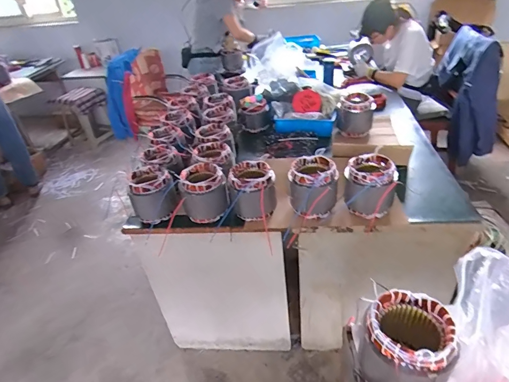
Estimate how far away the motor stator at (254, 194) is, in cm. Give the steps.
Endpoints: (250, 160), (250, 221)
Physical span ~ 20.7 cm
Apparent span = 221 - 160 = 61 px
Focal length ~ 350 px
Depth = focal length * physical span / apparent span = 350 * 20.7 / 61 = 118.8 cm
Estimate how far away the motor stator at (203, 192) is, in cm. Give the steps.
Endpoints: (204, 162), (204, 223)
Physical span ~ 21.2 cm
Apparent span = 223 - 162 = 61 px
Depth = focal length * physical span / apparent span = 350 * 21.2 / 61 = 121.6 cm
